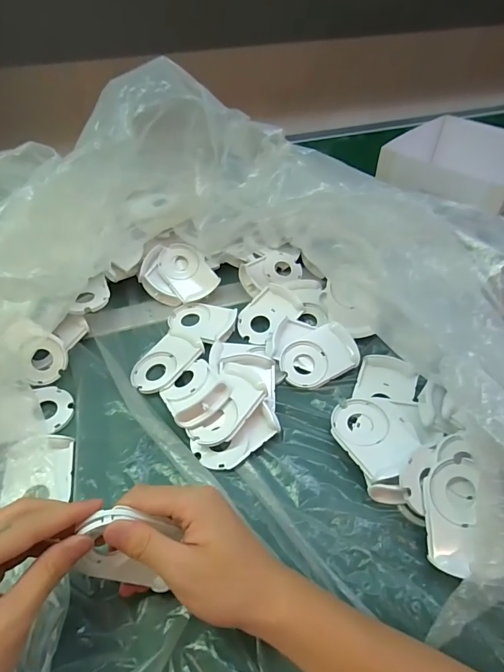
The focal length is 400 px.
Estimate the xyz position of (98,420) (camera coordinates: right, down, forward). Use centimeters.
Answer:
(-15.0, 8.2, 39.0)

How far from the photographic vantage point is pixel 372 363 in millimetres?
433

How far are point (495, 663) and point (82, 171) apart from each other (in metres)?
0.514

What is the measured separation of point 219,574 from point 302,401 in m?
0.198

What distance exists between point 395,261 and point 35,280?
1.059 feet

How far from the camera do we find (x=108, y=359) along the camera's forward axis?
443 mm

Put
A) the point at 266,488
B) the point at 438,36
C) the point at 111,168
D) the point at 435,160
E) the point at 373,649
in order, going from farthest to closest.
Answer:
the point at 438,36 > the point at 435,160 > the point at 111,168 > the point at 266,488 > the point at 373,649

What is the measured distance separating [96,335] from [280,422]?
0.796 ft

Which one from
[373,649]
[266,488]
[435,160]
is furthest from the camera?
[435,160]

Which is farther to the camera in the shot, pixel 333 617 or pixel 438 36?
pixel 438 36

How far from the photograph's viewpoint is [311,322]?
0.489 meters

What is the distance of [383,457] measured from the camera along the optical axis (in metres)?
0.347

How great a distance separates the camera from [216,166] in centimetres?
46.7

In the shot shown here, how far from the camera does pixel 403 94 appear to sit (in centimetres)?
186.9

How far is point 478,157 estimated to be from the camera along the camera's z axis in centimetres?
69.1

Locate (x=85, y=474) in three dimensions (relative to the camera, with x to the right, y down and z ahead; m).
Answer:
(-0.146, 0.121, 0.349)

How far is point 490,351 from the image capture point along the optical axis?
0.317 meters

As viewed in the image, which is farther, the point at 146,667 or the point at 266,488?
the point at 266,488

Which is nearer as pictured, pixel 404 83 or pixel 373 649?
pixel 373 649

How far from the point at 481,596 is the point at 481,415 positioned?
122mm

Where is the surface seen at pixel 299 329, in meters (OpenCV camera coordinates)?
(0.054, -0.007, 0.453)

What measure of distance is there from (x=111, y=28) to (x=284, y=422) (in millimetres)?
2059

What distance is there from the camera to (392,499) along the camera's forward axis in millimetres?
332
